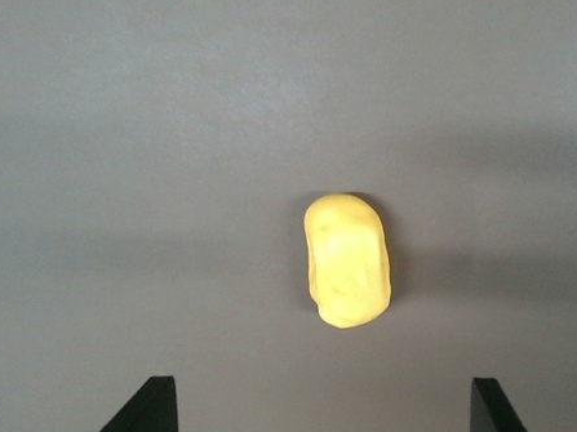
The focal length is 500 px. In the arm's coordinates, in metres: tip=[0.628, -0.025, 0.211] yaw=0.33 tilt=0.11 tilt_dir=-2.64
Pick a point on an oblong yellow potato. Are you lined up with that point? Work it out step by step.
Oblong yellow potato: at (350, 289)
Going straight down, the gripper lands at: (367, 294)
Gap right in the image ~ -0.009 m
Gap up in the image ~ 0.003 m
Image right, in the arm's axes = (cos(yaw), sin(yaw)) = (cos(0.33), sin(0.33)) = (0.946, 0.324)
Image up, in the arm's axes = (-sin(yaw), cos(yaw)) = (-0.324, 0.946)
Move = gap right * image right + gap up * image up = -0.009 * (0.946, 0.324) + 0.003 * (-0.324, 0.946) = (-0.009, 0.000) m
Goal = tip + move = (0.628, -0.025) + (-0.009, 0.000) = (0.619, -0.025) m
Length of the move = sqrt((-0.009)**2 + 0.000**2) = 0.009 m
Lined up (within 0.02 m)? 0.009 < 0.02, so yes
